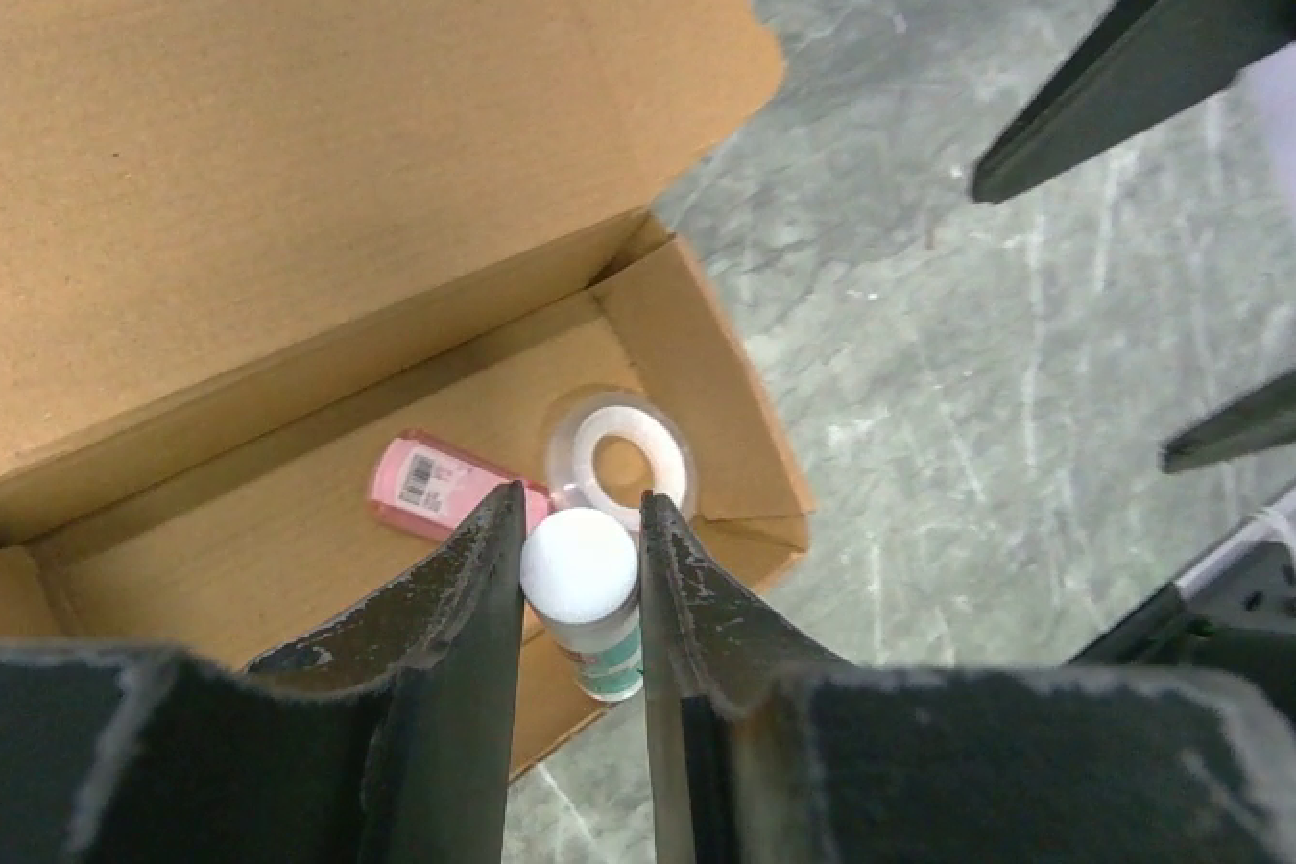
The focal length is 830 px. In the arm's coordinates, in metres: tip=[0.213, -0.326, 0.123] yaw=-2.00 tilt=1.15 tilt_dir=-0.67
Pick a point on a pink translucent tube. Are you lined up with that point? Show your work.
Pink translucent tube: pixel (434, 479)
Where the gripper would land if lowered vertically: (587, 505)
Gap right in the picture ≈ -0.004 m
Gap up in the picture ≈ 0.013 m
Picture right, in the arm's axes = (cos(yaw), sin(yaw)) = (cos(-2.00), sin(-2.00)) = (-0.416, -0.909)
Picture up, in the arm's axes = (-sin(yaw), cos(yaw)) = (0.909, -0.416)
Move = gap right × picture right + gap up × picture up = -0.004 × (-0.416, -0.909) + 0.013 × (0.909, -0.416) = (0.013, -0.002) m
New position = tip + move = (0.213, -0.326) + (0.013, -0.002) = (0.226, -0.328) m
Length of the move = √(0.013² + (-0.002)²) = 0.013 m
Lined up (within 0.02 m)? 0.013 < 0.02, so yes
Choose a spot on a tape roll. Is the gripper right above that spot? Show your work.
Tape roll: pixel (615, 413)
Where the gripper would land if lowered vertically: (587, 505)
Gap right in the picture ≈ 0.052 m
Gap up in the picture ≈ 0.037 m
Picture right, in the arm's axes = (cos(yaw), sin(yaw)) = (cos(-2.00), sin(-2.00)) = (-0.416, -0.909)
Picture up, in the arm's axes = (-sin(yaw), cos(yaw)) = (0.909, -0.416)
Move = gap right × picture right + gap up × picture up = 0.052 × (-0.416, -0.909) + 0.037 × (0.909, -0.416) = (0.012, -0.063) m
New position = tip + move = (0.213, -0.326) + (0.012, -0.063) = (0.225, -0.389) m
Length of the move = √(0.012² + (-0.063)²) = 0.064 m
Lined up (within 0.02 m)? 0.064 ≥ 0.02, so no
